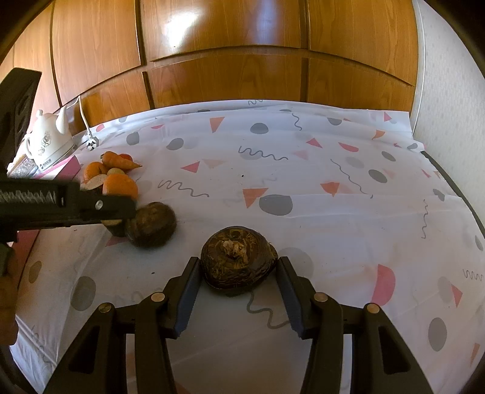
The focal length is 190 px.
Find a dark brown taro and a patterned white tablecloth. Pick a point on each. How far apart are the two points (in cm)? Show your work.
Dark brown taro: at (238, 261), depth ≈ 10.0 cm
Patterned white tablecloth: at (303, 188), depth ≈ 18.0 cm
Difference across the image ≈ 8.3 cm
Depth difference = 18.0 - 10.0 = 8.0 cm
Distance = √(difference across the image² + depth difference²) = √(8.3² + 8.0²) = 11.5 cm
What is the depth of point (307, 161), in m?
0.22
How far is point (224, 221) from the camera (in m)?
0.15
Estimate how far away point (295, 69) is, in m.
0.32
